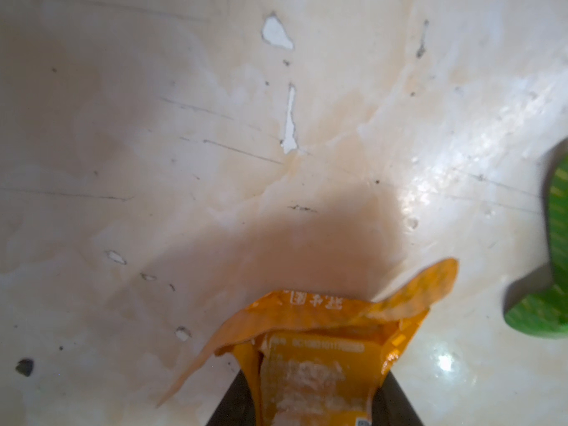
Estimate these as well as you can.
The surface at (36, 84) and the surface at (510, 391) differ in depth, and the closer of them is the surface at (36, 84).
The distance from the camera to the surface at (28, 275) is 3.7 in.
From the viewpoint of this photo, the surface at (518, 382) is 3.7 in away.
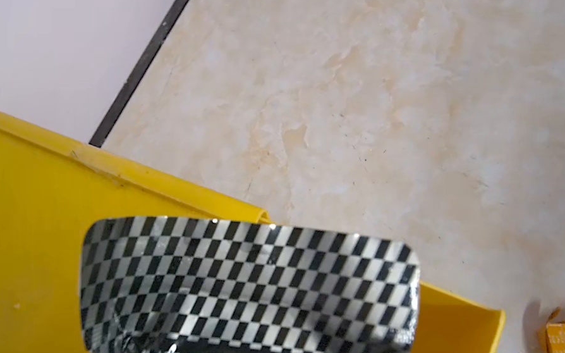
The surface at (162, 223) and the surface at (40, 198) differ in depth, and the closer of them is the surface at (162, 223).
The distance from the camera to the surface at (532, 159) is 18.2 in.
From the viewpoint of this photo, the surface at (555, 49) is 20.8 in away.
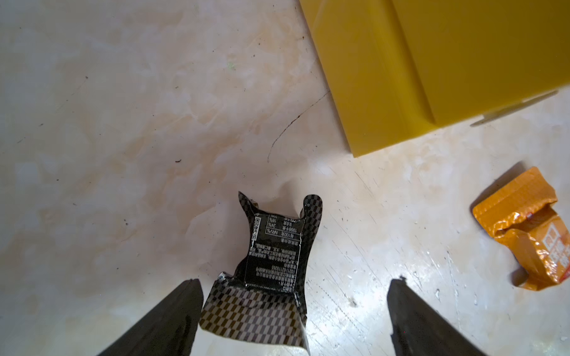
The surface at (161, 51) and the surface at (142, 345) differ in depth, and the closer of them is the surface at (142, 345).
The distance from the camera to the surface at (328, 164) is 6.1 in.
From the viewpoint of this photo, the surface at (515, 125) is 7.2 in away.
